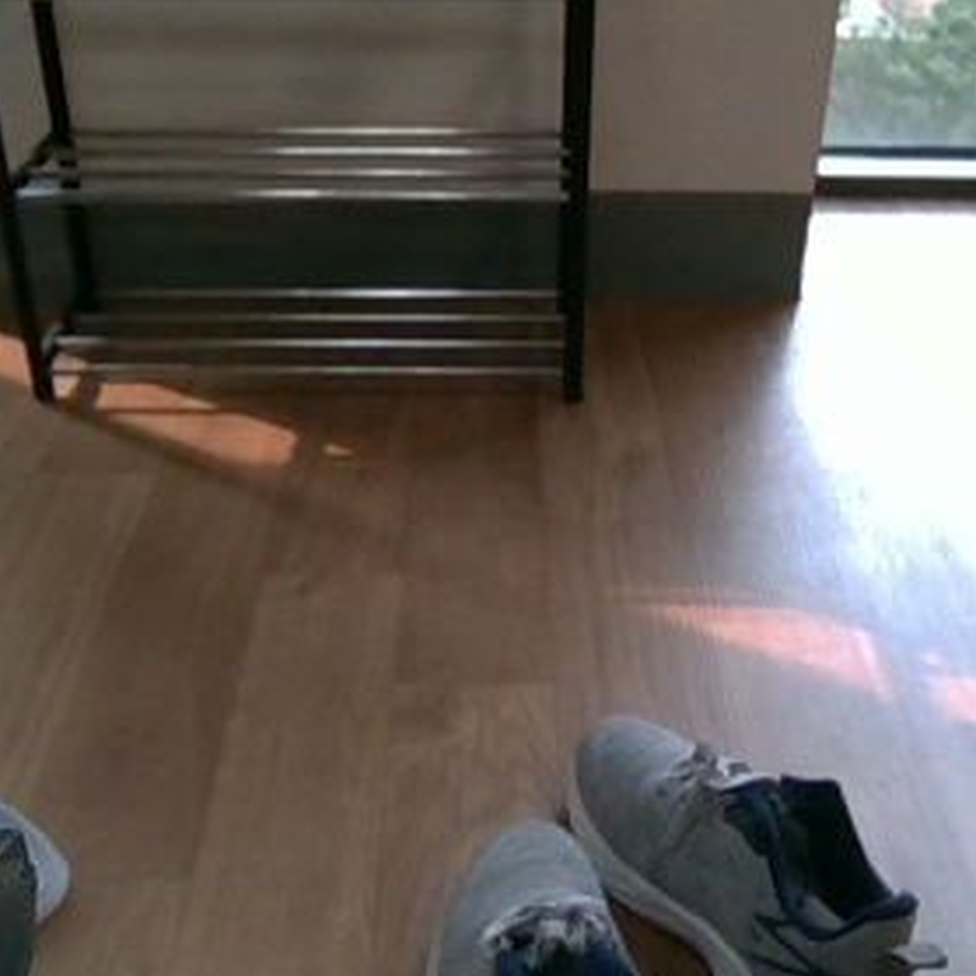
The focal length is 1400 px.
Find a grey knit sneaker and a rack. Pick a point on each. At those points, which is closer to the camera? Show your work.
Grey knit sneaker: at (736, 858), depth ≈ 67.9 cm
Rack: at (131, 323), depth ≈ 139.9 cm
Depths: 67.9 < 139.9
Closer: grey knit sneaker
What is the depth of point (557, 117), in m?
1.35
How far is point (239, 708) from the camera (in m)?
0.89
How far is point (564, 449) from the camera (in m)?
1.20
